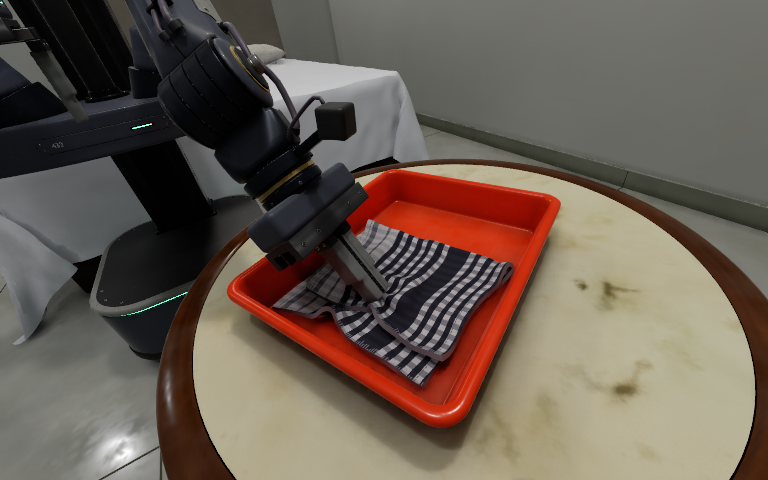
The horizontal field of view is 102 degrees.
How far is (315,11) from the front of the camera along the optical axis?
9.480 feet

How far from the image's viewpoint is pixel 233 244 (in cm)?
46.6

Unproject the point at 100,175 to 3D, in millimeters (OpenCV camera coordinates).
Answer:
(-925, -210, 1019)

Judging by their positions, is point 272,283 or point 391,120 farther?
point 391,120

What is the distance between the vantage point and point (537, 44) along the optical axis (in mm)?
1429

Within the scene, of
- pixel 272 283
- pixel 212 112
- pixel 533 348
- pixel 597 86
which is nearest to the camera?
pixel 212 112

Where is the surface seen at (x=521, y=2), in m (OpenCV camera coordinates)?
(0.624, -1.078, 1.418)

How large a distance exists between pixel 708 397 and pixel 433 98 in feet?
7.375

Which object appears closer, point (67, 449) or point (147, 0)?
point (147, 0)

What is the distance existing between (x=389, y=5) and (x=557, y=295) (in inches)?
100.23

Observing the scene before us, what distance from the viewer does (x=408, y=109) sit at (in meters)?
1.470

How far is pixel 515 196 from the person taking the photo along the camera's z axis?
40.0 centimetres

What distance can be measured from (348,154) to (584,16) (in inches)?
42.93

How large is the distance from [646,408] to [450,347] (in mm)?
142

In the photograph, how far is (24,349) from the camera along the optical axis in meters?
0.996

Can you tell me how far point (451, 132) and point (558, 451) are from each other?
214.9 cm

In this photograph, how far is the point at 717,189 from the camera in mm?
1093

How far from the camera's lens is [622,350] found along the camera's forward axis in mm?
262

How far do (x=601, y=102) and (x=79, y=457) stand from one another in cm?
200.3

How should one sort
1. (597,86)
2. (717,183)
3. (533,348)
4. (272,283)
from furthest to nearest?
(597,86) → (717,183) → (272,283) → (533,348)

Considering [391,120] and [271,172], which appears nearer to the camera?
[271,172]

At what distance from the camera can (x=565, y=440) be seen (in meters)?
0.215

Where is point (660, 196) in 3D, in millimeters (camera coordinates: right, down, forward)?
(1095, -172, 1237)
